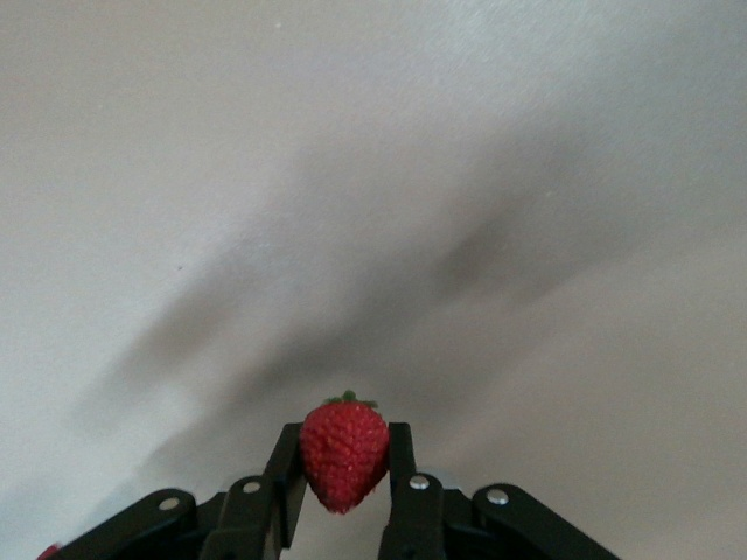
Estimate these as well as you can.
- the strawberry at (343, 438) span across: 2.9 centimetres.
